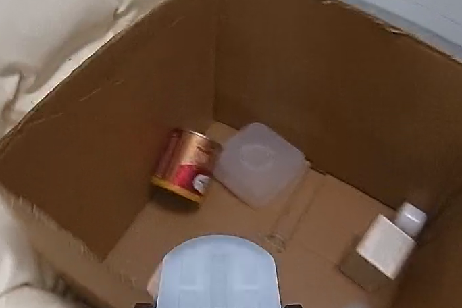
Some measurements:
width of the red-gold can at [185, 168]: 5.5 cm
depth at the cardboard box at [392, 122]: 37.4 cm
